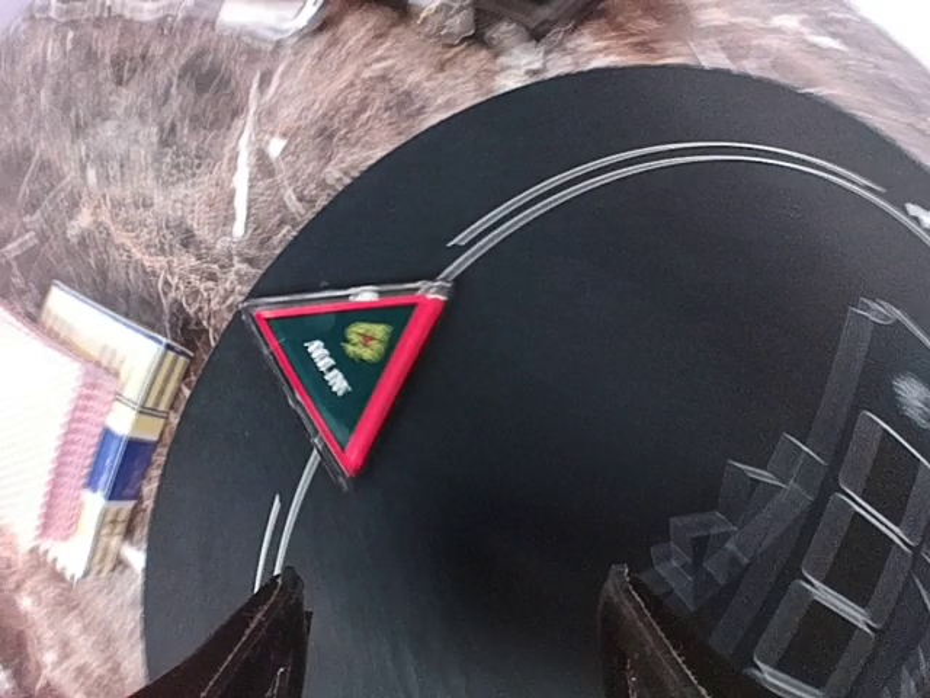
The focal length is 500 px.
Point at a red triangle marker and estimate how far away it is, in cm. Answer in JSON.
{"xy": [340, 348], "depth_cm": 15.2}
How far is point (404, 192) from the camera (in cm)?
16.8
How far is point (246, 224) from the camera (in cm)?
17.0
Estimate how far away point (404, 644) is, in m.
0.133
